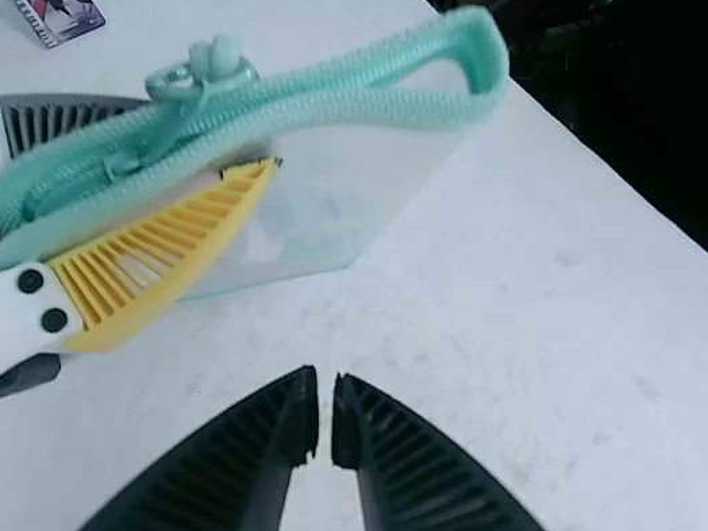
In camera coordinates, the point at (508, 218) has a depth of 0.490m.
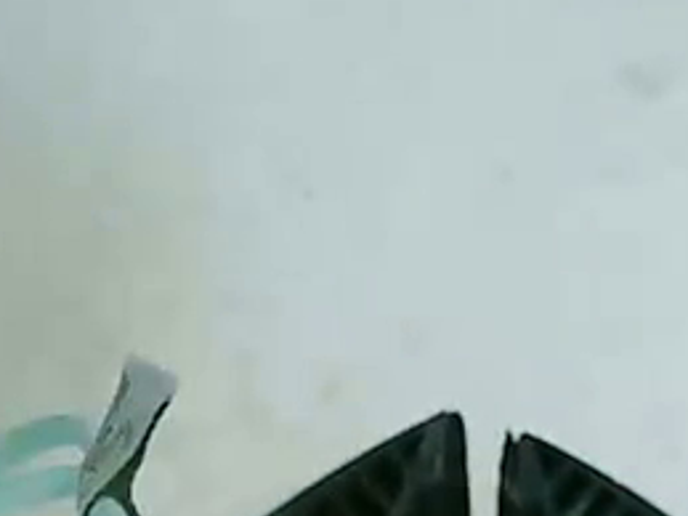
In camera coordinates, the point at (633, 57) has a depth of 0.359m.
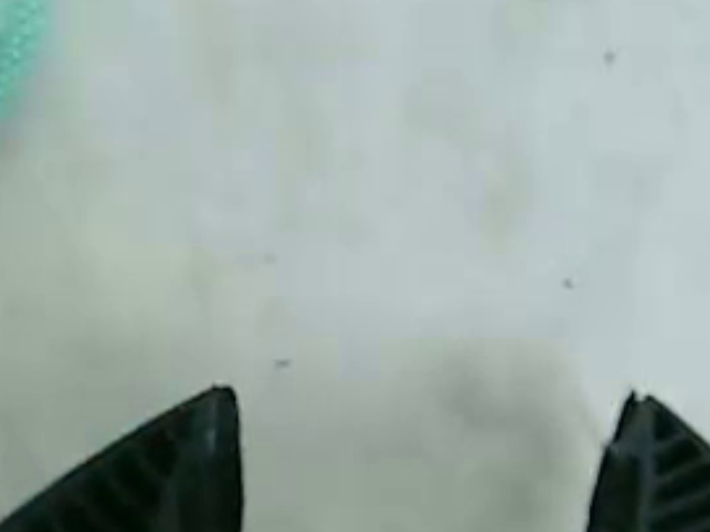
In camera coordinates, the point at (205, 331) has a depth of 0.159m.
